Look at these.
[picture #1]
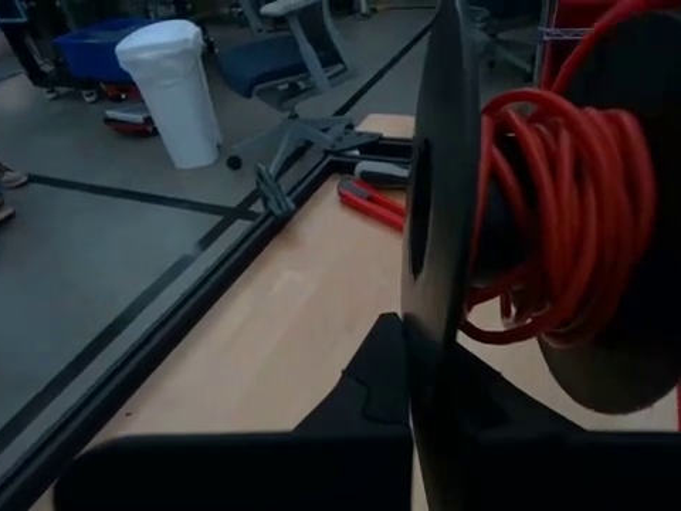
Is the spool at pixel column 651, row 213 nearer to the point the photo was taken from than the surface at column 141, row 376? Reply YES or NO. YES.
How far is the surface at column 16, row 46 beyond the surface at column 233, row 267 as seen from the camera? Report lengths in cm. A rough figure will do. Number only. 289
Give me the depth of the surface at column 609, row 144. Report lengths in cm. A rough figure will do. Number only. 9
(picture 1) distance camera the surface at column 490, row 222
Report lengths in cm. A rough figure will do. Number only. 9
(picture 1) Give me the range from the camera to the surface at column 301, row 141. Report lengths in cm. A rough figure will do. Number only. 229
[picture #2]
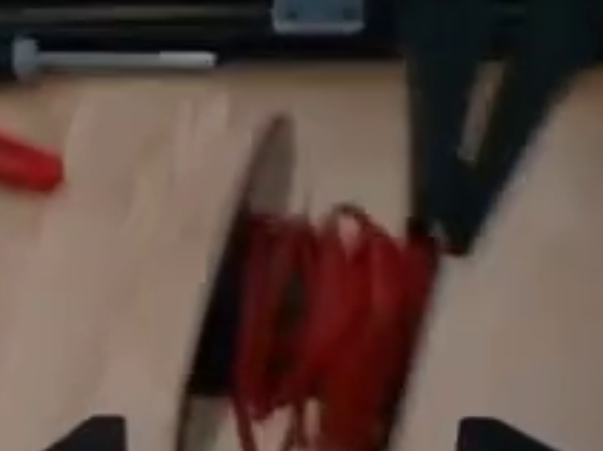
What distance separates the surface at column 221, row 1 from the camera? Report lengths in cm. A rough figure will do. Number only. 56
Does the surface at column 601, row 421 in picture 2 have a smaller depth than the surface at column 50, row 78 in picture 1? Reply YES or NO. YES.
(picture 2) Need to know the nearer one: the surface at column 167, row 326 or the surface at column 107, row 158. surface at column 167, row 326
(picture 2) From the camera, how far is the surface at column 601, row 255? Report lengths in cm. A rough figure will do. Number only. 44
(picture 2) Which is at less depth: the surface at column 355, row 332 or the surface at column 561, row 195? surface at column 355, row 332
